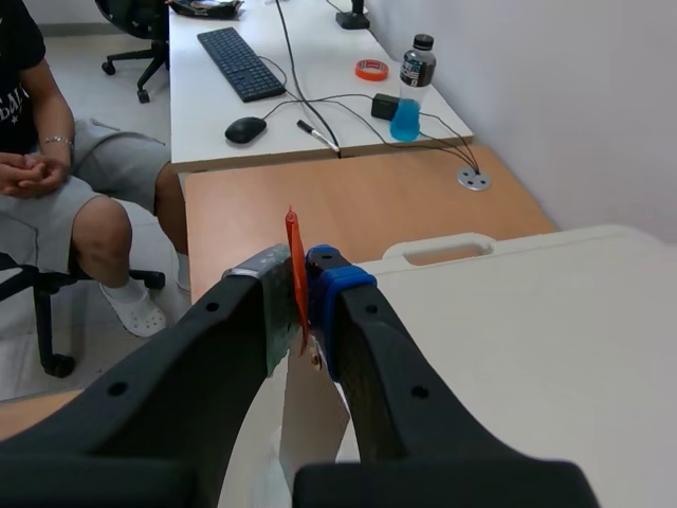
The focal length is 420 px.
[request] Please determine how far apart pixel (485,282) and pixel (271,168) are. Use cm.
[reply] 55.0cm
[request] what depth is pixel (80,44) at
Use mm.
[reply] 2452mm
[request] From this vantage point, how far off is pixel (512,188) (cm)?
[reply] 87.3cm
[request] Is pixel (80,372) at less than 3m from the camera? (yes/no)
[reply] Yes
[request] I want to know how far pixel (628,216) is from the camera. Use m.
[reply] 0.668m
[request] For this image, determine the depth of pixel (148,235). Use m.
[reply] 1.662m
